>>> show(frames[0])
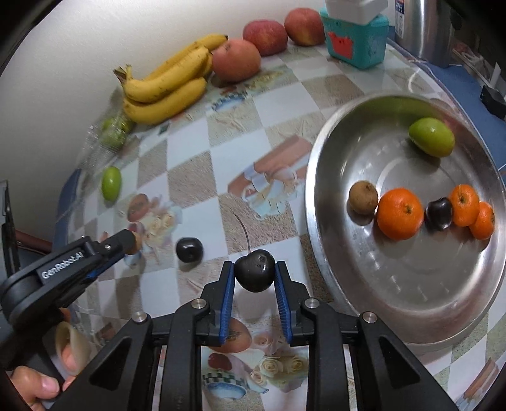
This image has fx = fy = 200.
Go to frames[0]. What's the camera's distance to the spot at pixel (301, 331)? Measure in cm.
6.5 cm
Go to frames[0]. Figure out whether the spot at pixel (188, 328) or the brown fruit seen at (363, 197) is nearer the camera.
The spot at pixel (188, 328)
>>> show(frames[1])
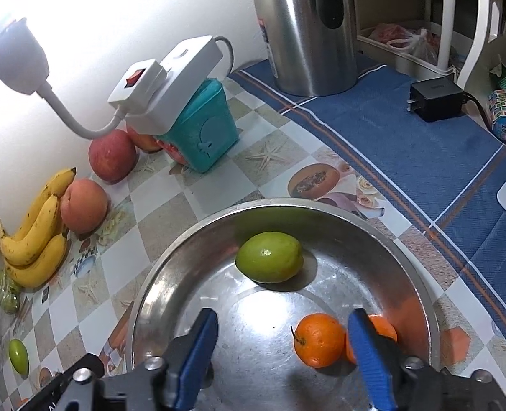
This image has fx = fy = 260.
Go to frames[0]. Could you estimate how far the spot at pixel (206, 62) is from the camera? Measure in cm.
22.7 cm
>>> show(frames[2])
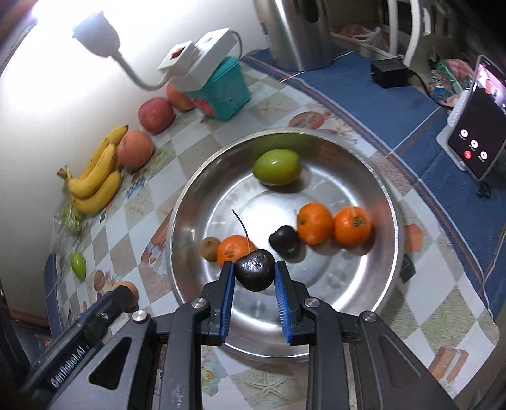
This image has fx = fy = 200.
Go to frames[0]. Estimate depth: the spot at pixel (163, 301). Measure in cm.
18.9 cm
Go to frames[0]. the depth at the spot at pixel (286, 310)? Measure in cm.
7.6 cm
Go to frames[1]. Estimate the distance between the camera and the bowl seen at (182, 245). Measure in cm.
20.9 cm
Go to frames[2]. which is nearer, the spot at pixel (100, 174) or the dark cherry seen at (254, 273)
The dark cherry seen at (254, 273)
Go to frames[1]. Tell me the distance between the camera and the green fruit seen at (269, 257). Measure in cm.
18.0 cm
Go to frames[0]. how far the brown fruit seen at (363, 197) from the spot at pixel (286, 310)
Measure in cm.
10.3 cm
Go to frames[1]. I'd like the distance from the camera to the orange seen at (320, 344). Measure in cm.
13.7 cm
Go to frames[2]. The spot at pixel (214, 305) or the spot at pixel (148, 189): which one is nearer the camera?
The spot at pixel (214, 305)
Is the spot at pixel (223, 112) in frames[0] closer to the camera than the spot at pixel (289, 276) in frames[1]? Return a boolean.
False
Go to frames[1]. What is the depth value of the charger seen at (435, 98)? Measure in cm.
22.6 cm
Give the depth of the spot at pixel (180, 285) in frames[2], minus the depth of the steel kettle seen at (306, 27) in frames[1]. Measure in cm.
-7.3 cm
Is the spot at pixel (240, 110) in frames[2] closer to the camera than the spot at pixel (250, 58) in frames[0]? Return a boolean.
False
